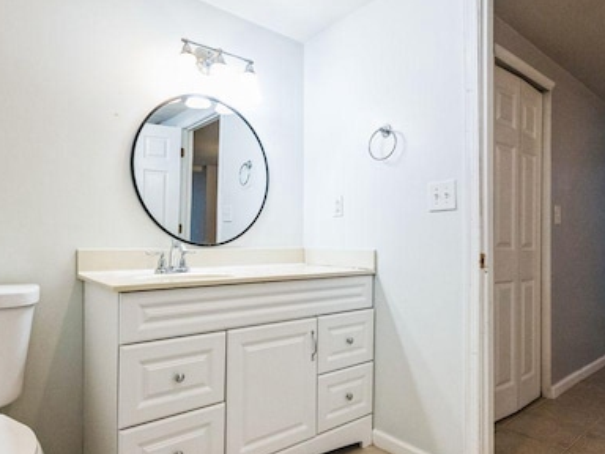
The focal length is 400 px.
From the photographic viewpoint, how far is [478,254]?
1.57 metres

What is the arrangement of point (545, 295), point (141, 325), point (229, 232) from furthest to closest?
point (545, 295), point (229, 232), point (141, 325)

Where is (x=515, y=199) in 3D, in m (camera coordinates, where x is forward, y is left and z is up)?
(2.33, -1.22, 0.15)

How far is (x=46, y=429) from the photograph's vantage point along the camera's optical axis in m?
1.53

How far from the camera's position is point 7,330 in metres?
1.28

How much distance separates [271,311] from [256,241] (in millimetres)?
685

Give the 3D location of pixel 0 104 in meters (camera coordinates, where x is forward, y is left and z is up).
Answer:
(1.49, 1.13, 0.45)

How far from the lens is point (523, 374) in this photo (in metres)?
2.36

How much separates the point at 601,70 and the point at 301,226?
90.7 inches

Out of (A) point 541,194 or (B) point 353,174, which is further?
(A) point 541,194

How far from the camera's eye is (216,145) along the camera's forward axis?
204 centimetres

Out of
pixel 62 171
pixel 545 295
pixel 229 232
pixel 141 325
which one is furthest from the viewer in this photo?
pixel 545 295

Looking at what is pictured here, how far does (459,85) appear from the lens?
5.44 ft

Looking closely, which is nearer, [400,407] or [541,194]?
[400,407]

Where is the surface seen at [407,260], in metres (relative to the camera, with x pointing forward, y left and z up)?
(1.82, -0.47, -0.16)

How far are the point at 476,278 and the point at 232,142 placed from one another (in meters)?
1.34

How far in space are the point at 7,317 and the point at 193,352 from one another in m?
0.61

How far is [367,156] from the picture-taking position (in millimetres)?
2023

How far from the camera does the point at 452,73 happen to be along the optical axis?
1.68m

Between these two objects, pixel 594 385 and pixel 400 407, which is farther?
pixel 594 385

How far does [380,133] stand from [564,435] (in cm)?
178

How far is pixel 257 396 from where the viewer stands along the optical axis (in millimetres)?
1502

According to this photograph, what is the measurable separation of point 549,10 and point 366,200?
1.35 meters
